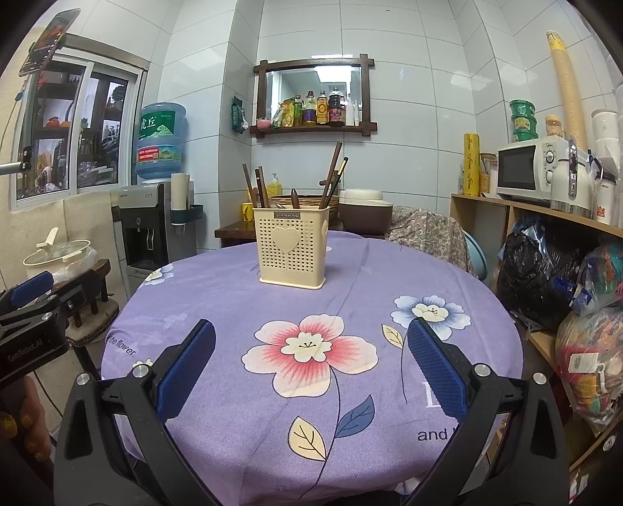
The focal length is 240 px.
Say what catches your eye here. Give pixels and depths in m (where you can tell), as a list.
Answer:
- round table (241,295): 0.428 m
- cream perforated utensil holder (292,247): 0.449 m
- draped chair (428,233): 0.932 m
- microwave (523,173)

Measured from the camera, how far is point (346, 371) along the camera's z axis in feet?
0.804

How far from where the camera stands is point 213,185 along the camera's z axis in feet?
3.613

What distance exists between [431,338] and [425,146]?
1.478 metres

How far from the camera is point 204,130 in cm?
103.2

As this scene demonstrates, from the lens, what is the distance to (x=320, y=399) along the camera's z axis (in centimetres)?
20.6

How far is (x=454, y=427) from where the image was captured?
147 mm

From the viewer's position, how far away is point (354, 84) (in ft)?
3.985

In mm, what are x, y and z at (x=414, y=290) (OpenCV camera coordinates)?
(205, 78, 444)

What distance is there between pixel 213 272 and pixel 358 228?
24.72 inches

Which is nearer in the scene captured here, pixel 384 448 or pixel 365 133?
pixel 384 448

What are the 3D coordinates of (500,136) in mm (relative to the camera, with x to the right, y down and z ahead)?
(1016, -619, 879)

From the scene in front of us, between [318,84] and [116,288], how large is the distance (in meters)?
1.659

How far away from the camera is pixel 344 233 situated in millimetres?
858

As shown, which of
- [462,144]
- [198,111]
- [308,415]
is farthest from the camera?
[462,144]

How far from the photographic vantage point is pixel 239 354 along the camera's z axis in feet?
0.889

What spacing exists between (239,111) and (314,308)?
1.180 metres

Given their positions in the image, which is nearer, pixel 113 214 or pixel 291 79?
pixel 113 214
